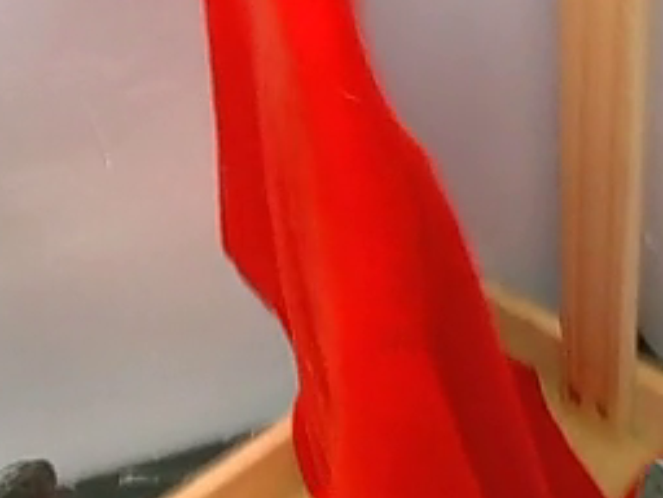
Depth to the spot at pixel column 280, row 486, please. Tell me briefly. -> About 626 mm.
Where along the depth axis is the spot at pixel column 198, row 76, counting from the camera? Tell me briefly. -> About 591 mm from the camera.
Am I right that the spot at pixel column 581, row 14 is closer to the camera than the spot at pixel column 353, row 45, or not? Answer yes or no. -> No.
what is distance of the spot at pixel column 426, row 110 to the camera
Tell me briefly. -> Roughly 641 mm.
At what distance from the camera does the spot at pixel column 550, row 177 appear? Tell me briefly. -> Its depth is about 692 mm.
